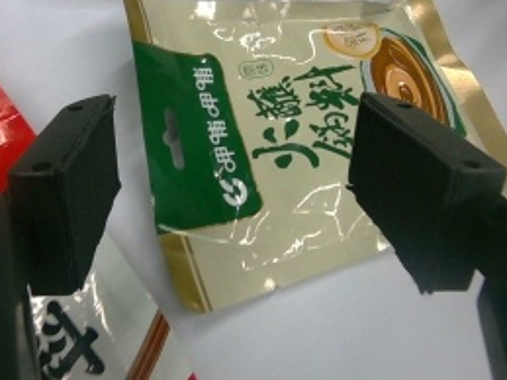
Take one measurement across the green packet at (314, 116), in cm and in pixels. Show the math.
Actual span ≈ 12.9 cm
Opposite edges: (277, 3), (362, 259)
Span in the image = √((362 - 277)² + (259 - 3)²) = 270 px
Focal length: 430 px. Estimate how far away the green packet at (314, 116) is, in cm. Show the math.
Depth = focal length × actual span / span in the image = 430 × 12.9 / 270 = 20.5 cm
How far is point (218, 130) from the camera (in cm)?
18.1
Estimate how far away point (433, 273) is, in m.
0.08
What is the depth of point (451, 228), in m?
0.08
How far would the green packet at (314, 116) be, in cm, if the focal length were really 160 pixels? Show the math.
Depth = focal length × actual span / span in the image = 160 × 12.9 / 270 = 7.6 cm
